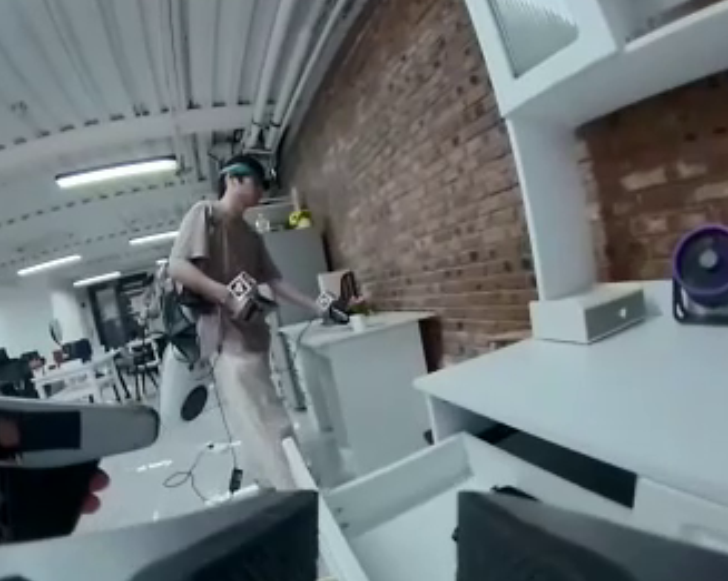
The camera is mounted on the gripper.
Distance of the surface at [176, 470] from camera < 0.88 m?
No
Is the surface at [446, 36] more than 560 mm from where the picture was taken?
Yes
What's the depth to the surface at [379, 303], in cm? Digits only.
214
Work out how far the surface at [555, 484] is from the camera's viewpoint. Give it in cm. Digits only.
37
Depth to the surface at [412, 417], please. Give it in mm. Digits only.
1505
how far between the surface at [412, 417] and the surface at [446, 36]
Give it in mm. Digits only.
1665
